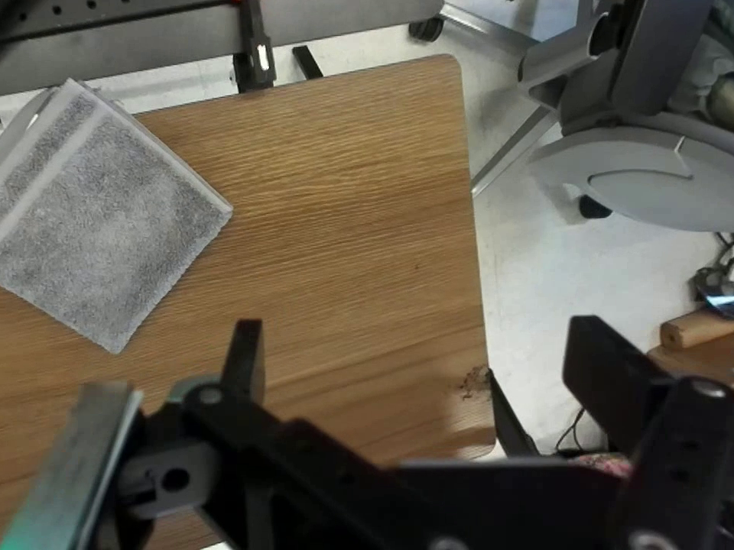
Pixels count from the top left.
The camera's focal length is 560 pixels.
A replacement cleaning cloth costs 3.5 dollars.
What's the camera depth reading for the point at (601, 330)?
15.0 cm.
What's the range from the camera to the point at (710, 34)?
79.2 cm.
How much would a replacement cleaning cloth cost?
A replacement cleaning cloth costs 3.5 dollars.
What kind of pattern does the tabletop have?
Wood grain streaks
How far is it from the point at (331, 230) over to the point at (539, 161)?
61.9 cm.
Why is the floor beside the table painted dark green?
It isn't; the floor is whitish.
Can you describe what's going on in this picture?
A black gripper hangs over a wooden tabletop with a folded grey cloth-like item on its left side. Beyond the table's edge there is a pale floor with some grey equipment standing on it.
